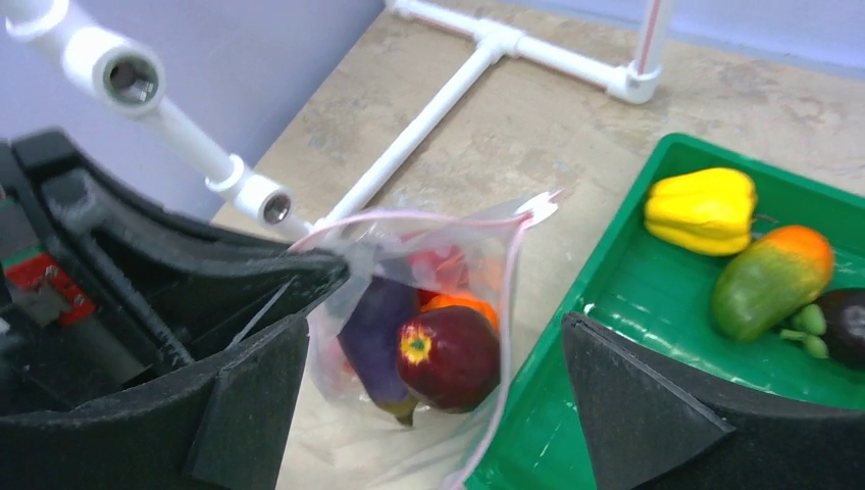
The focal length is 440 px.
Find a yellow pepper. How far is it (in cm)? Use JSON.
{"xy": [701, 203], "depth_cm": 38.2}
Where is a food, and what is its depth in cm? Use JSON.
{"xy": [776, 276], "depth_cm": 35.5}
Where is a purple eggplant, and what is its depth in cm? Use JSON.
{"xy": [827, 322], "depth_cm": 33.7}
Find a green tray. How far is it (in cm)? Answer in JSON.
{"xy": [644, 281], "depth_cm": 42.6}
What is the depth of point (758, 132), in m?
0.471
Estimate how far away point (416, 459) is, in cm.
40.4
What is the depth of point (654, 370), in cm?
9.2
